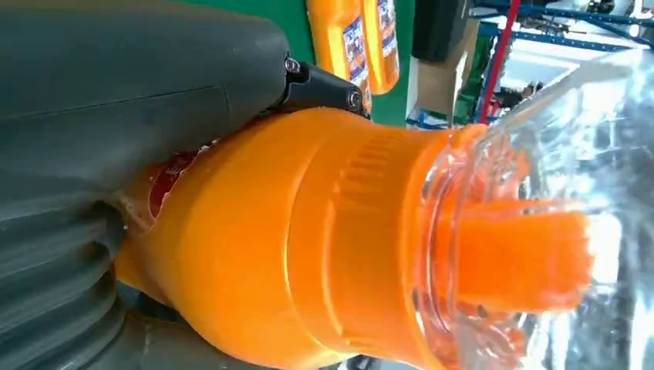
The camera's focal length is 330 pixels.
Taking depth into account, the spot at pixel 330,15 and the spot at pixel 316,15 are 1.8 cm apart.
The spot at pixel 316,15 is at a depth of 42.1 cm.
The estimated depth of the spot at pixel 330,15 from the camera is 42.4 cm.
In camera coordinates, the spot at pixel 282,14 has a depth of 39.0 cm.
